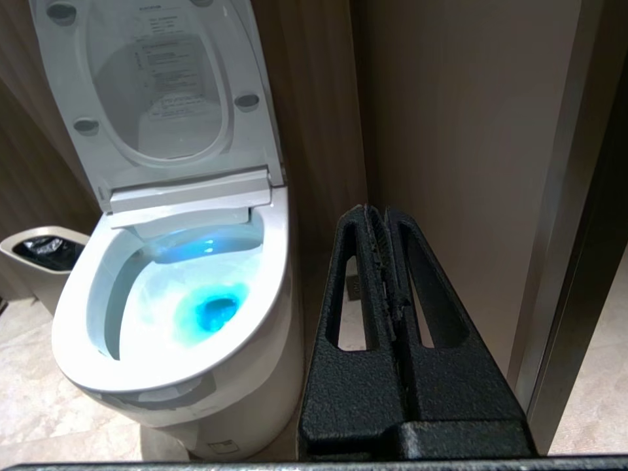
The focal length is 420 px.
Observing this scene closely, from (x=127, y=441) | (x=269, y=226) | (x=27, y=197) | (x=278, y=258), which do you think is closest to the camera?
(x=278, y=258)

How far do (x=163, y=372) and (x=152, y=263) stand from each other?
406 millimetres

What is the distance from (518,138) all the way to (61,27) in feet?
2.53

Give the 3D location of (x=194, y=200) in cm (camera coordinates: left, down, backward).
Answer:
(23.8, -7.1, -87.2)

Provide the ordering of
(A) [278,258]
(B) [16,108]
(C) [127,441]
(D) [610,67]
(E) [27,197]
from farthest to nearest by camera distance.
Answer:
(E) [27,197]
(B) [16,108]
(C) [127,441]
(A) [278,258]
(D) [610,67]

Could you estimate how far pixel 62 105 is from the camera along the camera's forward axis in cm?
79.0

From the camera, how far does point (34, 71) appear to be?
3.259 ft

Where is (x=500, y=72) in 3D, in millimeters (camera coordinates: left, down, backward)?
(-129, -113, -284)

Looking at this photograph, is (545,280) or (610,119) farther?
(545,280)

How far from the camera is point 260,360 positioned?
65.1 centimetres

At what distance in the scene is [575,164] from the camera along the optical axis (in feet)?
0.68

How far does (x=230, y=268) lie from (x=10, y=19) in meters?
0.69

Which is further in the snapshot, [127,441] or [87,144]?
[127,441]

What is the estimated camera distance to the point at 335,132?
1.11m

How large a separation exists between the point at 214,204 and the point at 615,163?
74.7 cm

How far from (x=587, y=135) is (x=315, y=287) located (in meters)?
1.05

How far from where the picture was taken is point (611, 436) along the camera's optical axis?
74.4 centimetres

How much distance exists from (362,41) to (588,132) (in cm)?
85.9

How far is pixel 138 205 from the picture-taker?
875 millimetres

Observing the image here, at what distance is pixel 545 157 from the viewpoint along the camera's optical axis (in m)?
0.23

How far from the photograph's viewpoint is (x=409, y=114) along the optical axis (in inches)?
24.21

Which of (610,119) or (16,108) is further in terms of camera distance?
(16,108)

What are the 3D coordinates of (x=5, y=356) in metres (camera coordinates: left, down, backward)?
(0.828, 0.327, -1.197)
